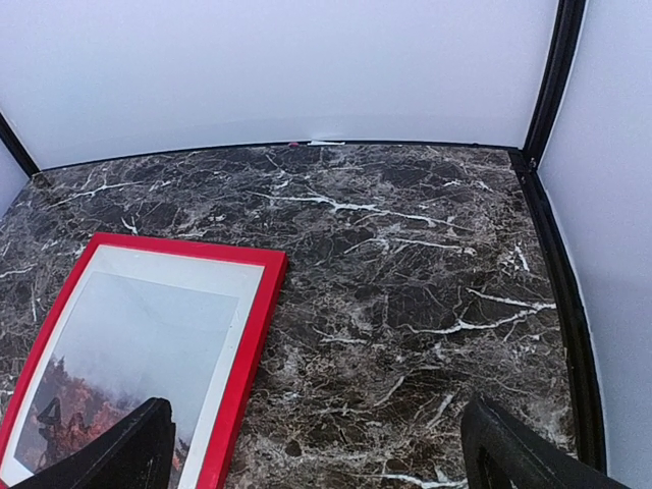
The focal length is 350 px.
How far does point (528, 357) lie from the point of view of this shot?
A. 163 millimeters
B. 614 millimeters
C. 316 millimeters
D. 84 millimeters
C

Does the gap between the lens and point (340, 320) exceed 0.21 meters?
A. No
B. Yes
B

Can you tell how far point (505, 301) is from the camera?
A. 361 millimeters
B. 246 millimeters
A

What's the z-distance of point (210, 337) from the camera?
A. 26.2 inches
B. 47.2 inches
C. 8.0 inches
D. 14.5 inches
D

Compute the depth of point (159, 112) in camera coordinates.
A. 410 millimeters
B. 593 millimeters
B

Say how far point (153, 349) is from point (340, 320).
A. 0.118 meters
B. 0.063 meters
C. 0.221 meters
C

